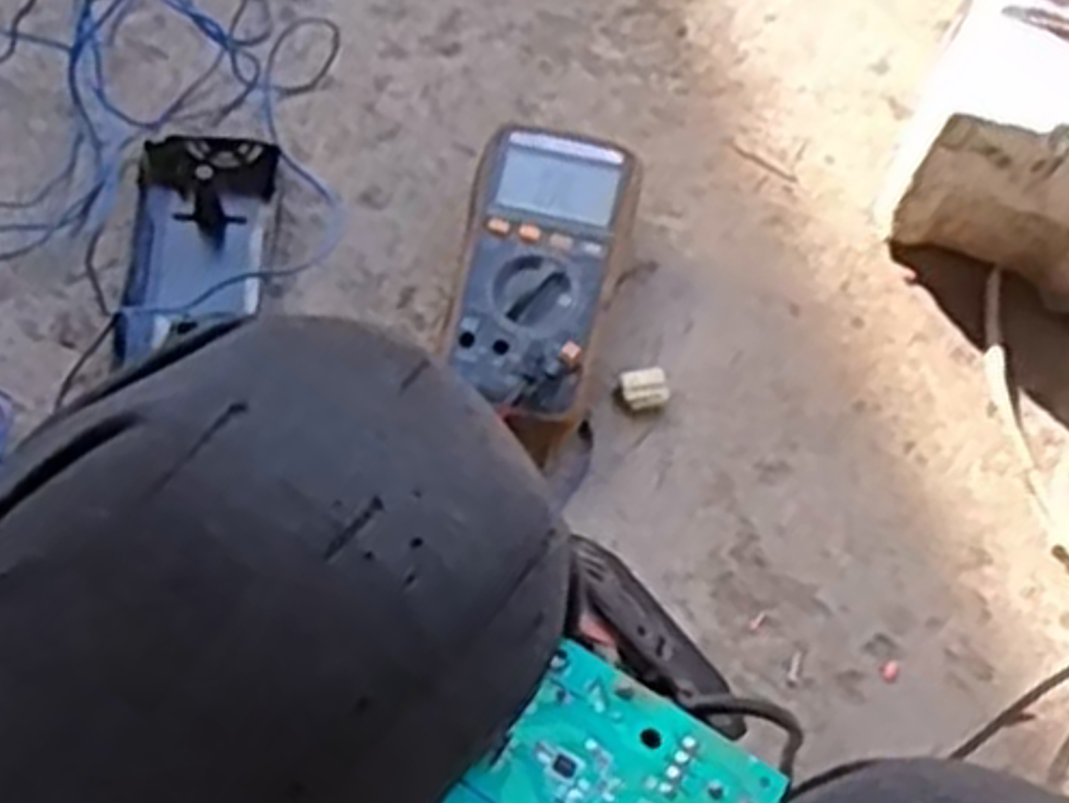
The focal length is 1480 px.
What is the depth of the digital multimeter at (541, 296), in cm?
84.4
